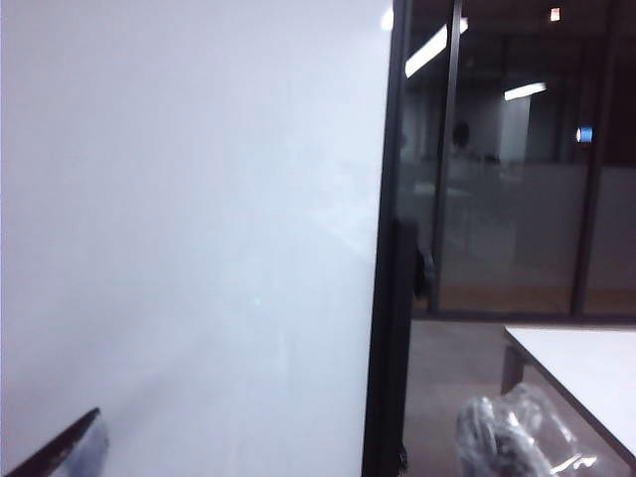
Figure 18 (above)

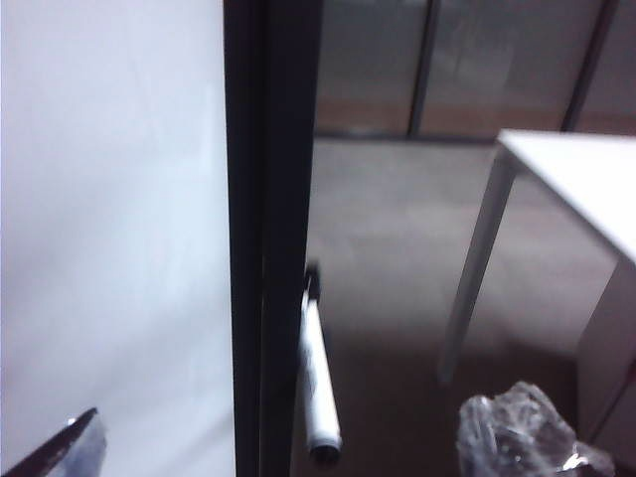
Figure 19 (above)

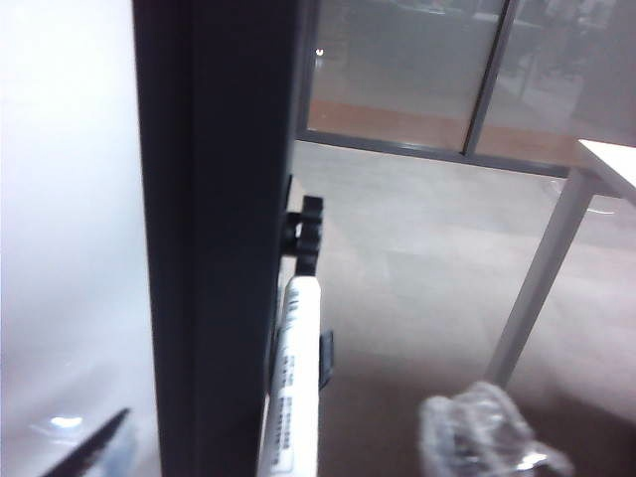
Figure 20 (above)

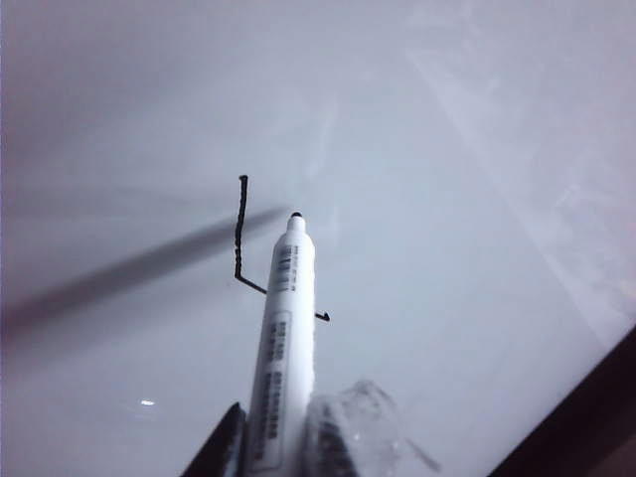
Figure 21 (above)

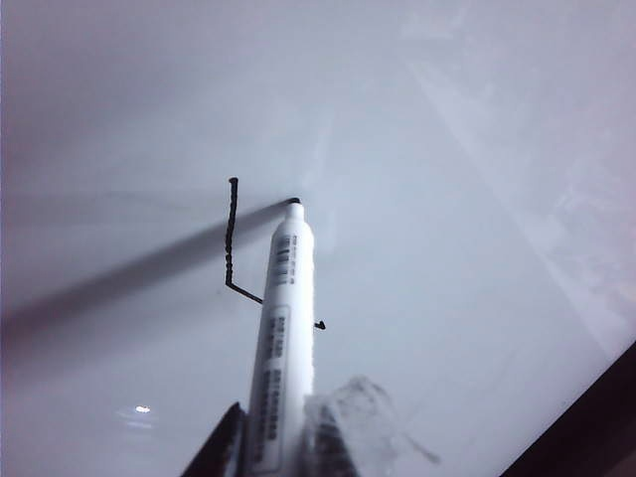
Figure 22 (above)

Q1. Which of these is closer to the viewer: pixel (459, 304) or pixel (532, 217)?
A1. pixel (532, 217)

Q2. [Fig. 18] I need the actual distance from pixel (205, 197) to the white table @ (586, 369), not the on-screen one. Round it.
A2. 96 cm

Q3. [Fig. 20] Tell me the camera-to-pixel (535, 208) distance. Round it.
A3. 225 cm

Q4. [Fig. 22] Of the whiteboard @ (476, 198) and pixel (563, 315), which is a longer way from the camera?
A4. pixel (563, 315)

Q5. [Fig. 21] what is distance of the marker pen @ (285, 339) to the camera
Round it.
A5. 10 cm

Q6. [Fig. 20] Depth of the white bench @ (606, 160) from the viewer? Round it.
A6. 71 cm

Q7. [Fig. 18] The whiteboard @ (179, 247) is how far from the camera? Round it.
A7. 42 cm

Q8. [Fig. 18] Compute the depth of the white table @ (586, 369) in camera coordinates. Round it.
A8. 100 cm

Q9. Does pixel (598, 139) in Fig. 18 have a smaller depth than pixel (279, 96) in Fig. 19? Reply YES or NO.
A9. NO

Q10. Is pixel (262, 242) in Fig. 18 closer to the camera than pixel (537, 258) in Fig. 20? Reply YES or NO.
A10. YES

